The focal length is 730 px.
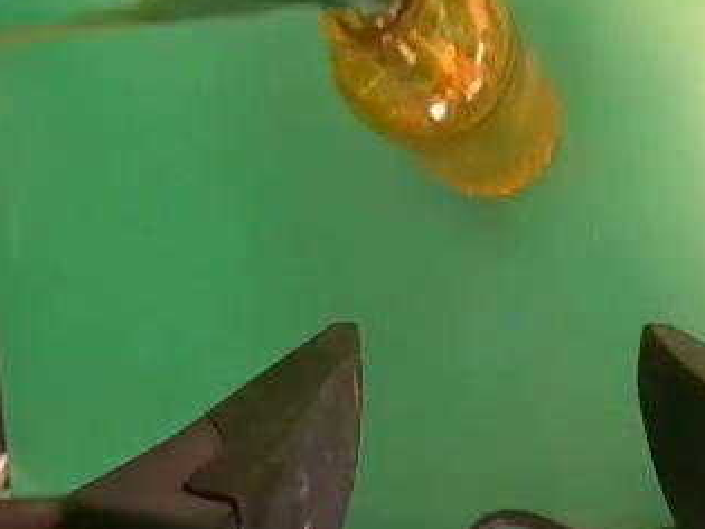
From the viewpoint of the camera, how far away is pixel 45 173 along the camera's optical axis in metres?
0.433

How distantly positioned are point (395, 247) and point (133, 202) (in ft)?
0.516

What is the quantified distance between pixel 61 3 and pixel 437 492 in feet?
1.169

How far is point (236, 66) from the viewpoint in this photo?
0.378 m

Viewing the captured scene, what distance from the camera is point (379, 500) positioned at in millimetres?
312

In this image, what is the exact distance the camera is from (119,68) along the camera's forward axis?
41.6cm

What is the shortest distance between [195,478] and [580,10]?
0.933 ft

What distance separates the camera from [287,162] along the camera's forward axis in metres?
0.355

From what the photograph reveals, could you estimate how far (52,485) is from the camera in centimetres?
40.2

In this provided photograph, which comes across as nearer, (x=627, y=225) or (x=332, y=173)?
(x=627, y=225)

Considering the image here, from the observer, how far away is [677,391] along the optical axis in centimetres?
8.8

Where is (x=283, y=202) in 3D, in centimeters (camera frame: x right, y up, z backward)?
(-3.2, 3.0, -35.4)

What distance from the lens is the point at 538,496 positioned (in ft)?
0.920

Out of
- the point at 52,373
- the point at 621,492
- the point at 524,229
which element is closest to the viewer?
the point at 621,492

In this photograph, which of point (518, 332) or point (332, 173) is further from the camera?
point (332, 173)

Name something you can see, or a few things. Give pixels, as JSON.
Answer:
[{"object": "amber glass vase", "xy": [453, 70]}]

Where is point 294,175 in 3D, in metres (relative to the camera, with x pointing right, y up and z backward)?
(-0.027, 0.043, -0.353)

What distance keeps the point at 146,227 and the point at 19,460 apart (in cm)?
14.6
